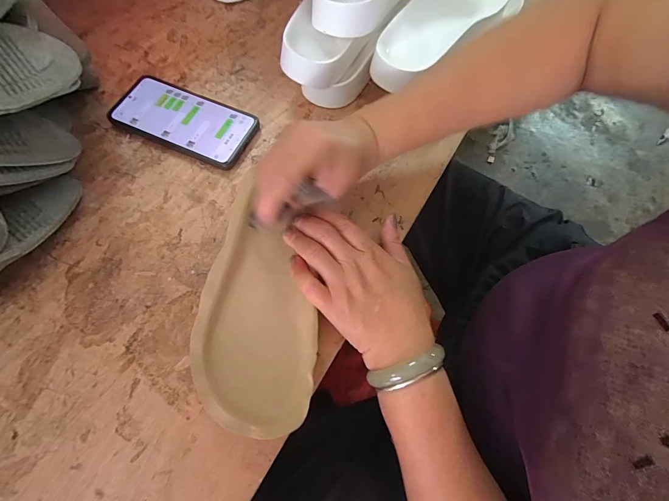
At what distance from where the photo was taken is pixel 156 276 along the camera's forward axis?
33.3 cm

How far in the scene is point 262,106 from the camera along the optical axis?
1.378 feet

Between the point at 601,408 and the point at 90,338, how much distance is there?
14.99 inches

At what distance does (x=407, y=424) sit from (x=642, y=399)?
0.508 feet

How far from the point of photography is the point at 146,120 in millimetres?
395

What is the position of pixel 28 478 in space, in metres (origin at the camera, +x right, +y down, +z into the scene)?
(-0.238, 0.178, 0.265)

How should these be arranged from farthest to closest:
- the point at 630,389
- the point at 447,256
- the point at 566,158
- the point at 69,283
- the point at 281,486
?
the point at 566,158, the point at 447,256, the point at 281,486, the point at 69,283, the point at 630,389

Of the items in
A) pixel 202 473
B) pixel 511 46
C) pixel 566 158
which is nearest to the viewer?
pixel 202 473

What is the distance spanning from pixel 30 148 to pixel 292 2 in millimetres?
400

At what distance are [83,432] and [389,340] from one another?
0.262 m

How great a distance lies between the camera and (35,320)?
31.4 cm

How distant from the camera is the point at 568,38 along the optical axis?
0.905ft

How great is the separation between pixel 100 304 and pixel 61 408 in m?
0.089

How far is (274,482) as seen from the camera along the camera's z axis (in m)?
0.379

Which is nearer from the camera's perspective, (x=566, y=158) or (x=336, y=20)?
(x=336, y=20)

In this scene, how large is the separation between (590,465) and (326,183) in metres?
0.242

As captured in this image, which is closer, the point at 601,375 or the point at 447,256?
the point at 601,375

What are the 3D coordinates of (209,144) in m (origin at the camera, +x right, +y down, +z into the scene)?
(-0.141, -0.120, 0.385)

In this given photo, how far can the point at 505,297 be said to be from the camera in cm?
36.3

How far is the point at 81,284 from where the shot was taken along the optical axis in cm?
32.7

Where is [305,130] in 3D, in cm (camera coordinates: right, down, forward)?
(-2.3, -9.6, 27.3)

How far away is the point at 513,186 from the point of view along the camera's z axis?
1.238m

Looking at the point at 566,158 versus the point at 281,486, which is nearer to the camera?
the point at 281,486
